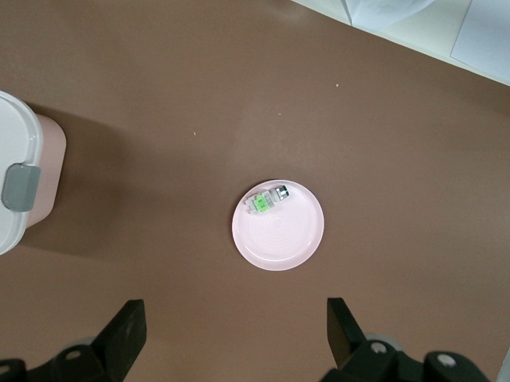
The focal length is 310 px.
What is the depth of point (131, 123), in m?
0.568
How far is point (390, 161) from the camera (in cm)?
63.6
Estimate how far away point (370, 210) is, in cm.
64.4
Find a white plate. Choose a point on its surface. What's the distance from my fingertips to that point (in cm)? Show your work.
Where the fingertips would meet: at (236, 304), depth ~ 16.4 cm
White plate: at (276, 239), depth ~ 62.7 cm
Forward = object depth - fingertip depth = 62.7 - 16.4 = 46.3 cm
Right of the fingertips ~ 5.2 cm
Down from the fingertips ~ 3.6 cm
Straight-line distance = sqrt(forward**2 + right**2 + down**2) = sqrt(46.3**2 + 5.2**2 + 3.6**2) = 46.7 cm
